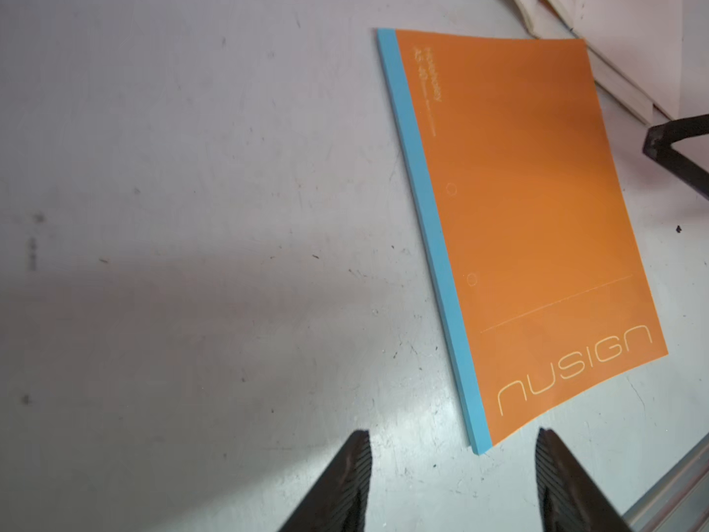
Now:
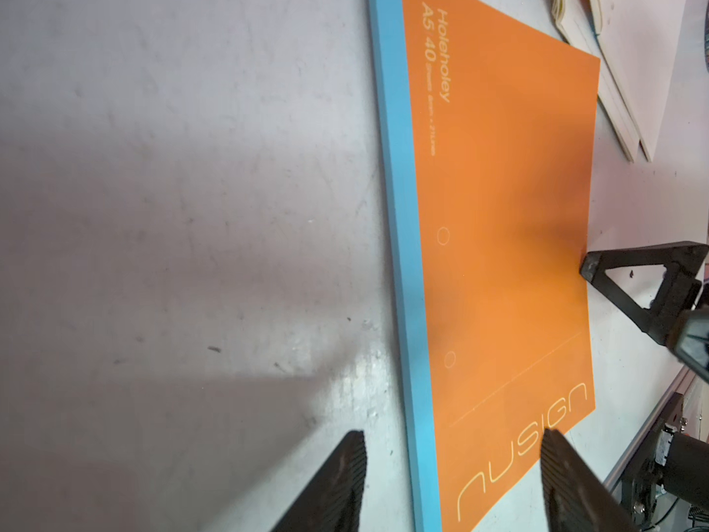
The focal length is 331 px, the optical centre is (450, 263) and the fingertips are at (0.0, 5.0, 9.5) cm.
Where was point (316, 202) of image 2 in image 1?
[364, 174]
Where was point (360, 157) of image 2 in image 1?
[388, 145]
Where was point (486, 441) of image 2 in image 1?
[521, 357]
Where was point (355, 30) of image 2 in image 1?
[377, 72]
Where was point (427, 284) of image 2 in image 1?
[443, 222]
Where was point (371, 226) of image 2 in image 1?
[401, 186]
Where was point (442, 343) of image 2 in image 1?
[462, 267]
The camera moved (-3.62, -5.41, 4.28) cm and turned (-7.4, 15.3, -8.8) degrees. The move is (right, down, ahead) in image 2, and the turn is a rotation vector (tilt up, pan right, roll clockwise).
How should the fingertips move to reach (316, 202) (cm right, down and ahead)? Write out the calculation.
Same point in image 1: (364, 174)
Lens distortion: small
Corrected for the turn = (364, 174) rotated by (7.4, -15.3, 8.8) degrees = (274, 91)
Shift in y = 91 - 202 = -111 px
Pixels from centre = 91 - 263 = -172 px
Depth = (focal length * move down - pixels from centre * move ahead) / shift = (331 * (-5.41) - (-172) * 4.28) / (-111) = (-1790.71 - (-736.16)) / (-111) = -1054.55 / (-111) = 9.5 cm
Right of the camera = (x - centre x) * depth / focal length = (316 - 450) * 9.5 / 331 = -3.8 cm
Down from the camera = (y - centre y) * depth / focal length = (202 - 263) * 9.5 / 331 = -1.8 cm
From the fingertips = (right, down, depth) - fingertips = (-3.8, -1.8, 9.5) - (0.0, 5.0, 9.5) = (-3.8, -6.8, 0.0) cm
Would closing now pinch that exact spot? no
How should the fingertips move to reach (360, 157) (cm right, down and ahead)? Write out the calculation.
Same point in image 1: (388, 145)
Lens distortion: small
Corrected for the turn = (388, 145) rotated by (7.4, -15.3, 8.8) degrees = (308, 64)
Shift in y = 64 - 157 = -93 px
Pixels from centre = 64 - 263 = -199 px
Depth = (focal length * move down - pixels from centre * move ahead) / shift = (331 * (-5.41) - (-199) * 4.28) / (-93) = (-1790.71 - (-851.72)) / (-93) = -938.99 / (-93) = 10.1 cm
Right of the camera: about -2.8 cm
Down from the camera: about -3.0 cm
From the fingertips = (right, down, depth) - fingertips = (-2.8, -3.0, 10.1) - (0.0, 5.0, 9.5) = (-2.8, -8.0, 0.6) cm
Would closing now pinch that exact spot? no
